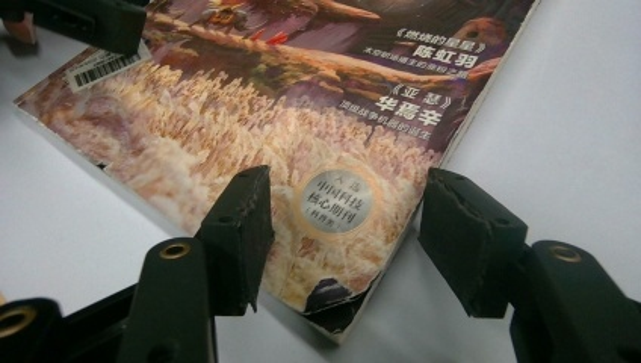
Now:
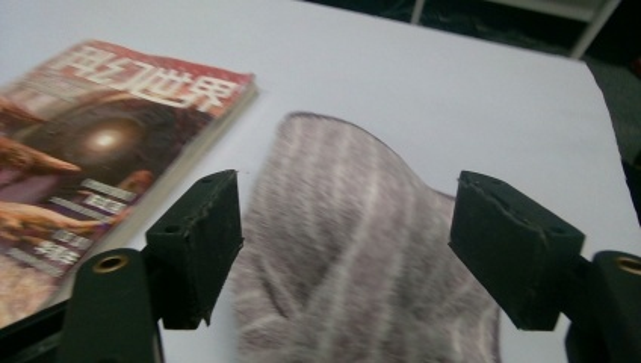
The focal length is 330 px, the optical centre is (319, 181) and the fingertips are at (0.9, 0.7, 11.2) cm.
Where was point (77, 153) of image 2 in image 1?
[368, 0]
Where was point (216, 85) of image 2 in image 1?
out of view
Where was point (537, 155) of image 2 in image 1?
out of view
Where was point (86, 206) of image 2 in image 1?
[418, 58]
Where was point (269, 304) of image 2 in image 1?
out of view
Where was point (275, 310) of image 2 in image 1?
out of view
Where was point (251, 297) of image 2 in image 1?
out of view
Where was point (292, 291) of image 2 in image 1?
out of view
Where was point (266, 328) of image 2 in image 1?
out of view
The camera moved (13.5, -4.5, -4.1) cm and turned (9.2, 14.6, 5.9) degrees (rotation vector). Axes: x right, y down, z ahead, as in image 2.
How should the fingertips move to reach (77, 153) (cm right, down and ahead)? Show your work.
Match in image 1: (368, 0)
Lens distortion: small
Without the rotation = (368, 0) rotated by (-9.2, -14.6, -5.9) degrees = (268, 64)
Parallax in x = 268 − 77 = 191 px
Pixels from centre = 268 − 319 = -51 px
Depth = (focal length × move right − pixels from centre × move ahead) ÷ parallax = (330 × 13.5 − (-51) × (-4.1)) ÷ 191 = (4455 − 209.1) ÷ 191 = 4245.9 ÷ 191 = 22.2 cm
Right of the camera ≈ -16.5 cm
Down from the camera ≈ -1.9 cm
From the fingertips = (right, down, depth) − fingertips = (-16.5, -1.9, 22.2) − (0.9, 0.7, 11.2) = (-17.4, -2.6, 11.0) cm
Between the fingers? no
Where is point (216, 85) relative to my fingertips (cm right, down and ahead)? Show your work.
Match in image 1: out of view, so can't triangulate
Depth ≈ 26.3 cm
Right of the camera = (x − centre x) × depth ÷ focal length = (216 − 319) × 26.3 ÷ 330 = -8.2 cm
Down from the camera = (y − centre y) × depth ÷ focal length = (85 − 181) × 26.3 ÷ 330 = -7.7 cm
From the fingertips = (right, down, depth) − fingertips = (-8.2, -7.7, 26.3) − (0.9, 0.7, 11.2) = (-9.1, -8.4, 15.1) cm
Between the fingers? no
